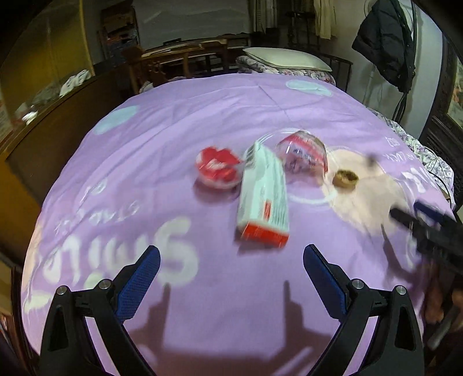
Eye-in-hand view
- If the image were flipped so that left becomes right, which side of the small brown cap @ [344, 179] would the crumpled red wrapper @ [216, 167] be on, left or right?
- right
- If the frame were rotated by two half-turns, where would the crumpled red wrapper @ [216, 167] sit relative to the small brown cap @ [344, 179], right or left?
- left
